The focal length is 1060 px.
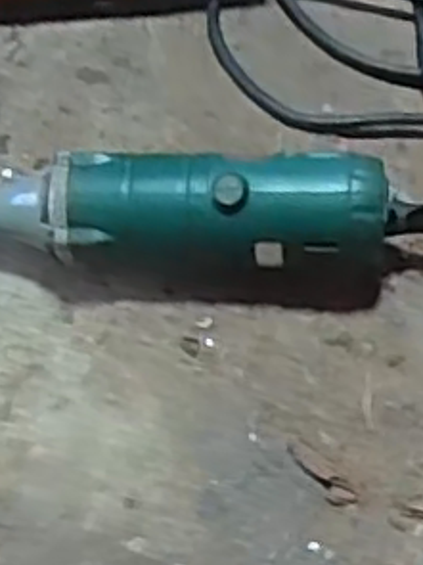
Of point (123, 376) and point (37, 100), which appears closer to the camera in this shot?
point (123, 376)

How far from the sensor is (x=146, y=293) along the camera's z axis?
0.52 meters

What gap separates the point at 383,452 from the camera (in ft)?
1.53

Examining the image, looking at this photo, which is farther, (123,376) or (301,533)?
(123,376)

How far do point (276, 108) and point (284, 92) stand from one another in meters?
0.02

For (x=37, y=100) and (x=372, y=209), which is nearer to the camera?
(x=372, y=209)

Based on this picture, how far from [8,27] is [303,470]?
30.2 centimetres

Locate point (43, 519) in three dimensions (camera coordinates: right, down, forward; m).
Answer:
(-0.072, 0.102, 0.455)

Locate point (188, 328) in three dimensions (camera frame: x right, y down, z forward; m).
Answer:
(-0.011, 0.022, 0.502)

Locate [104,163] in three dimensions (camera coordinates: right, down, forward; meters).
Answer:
(-0.047, -0.052, 0.491)

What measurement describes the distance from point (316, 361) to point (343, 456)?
1.99 inches

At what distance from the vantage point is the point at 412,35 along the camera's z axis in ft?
1.97

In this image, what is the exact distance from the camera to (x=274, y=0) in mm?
617

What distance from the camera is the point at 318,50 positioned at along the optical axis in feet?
1.97

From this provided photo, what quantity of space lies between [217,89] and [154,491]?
228mm

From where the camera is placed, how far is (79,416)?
48.1 cm

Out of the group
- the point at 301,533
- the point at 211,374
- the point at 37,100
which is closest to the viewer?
the point at 301,533

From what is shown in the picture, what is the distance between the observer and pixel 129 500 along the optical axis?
1.504ft

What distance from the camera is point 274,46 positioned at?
0.61 metres

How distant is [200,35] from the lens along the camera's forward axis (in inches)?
23.74

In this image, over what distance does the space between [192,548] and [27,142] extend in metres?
0.24

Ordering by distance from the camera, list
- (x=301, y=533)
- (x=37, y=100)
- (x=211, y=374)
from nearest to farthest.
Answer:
1. (x=301, y=533)
2. (x=211, y=374)
3. (x=37, y=100)

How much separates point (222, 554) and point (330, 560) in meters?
0.05
